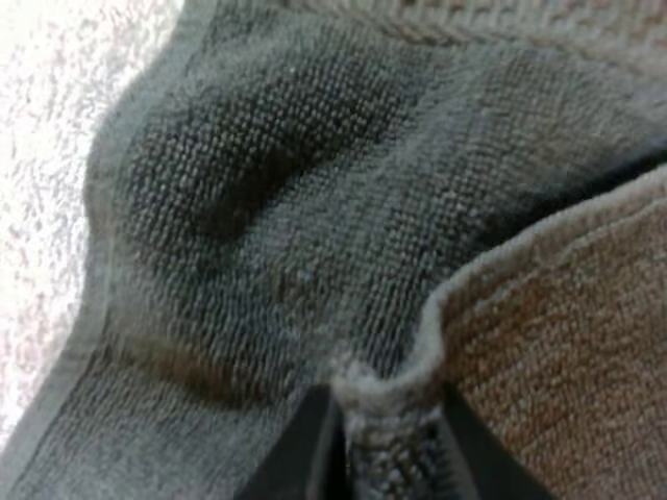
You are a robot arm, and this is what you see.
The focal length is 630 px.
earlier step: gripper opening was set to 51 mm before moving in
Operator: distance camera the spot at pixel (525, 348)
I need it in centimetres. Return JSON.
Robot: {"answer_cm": 14.1}
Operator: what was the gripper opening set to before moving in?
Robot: 51 mm
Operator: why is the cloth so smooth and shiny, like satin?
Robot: it isn't, it has a rough, nubby texture
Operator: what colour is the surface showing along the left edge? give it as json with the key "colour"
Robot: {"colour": "white"}
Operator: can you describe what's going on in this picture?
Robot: a greyish, brownish towel-like cloth fills most of the view, with folds and a raised edge running across it. a bit of pale surface shows on the left, and the dark gripper tips are at the bottom, right by a bunched-up part of the cloth.
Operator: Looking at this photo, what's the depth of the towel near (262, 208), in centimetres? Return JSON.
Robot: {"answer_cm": 15.0}
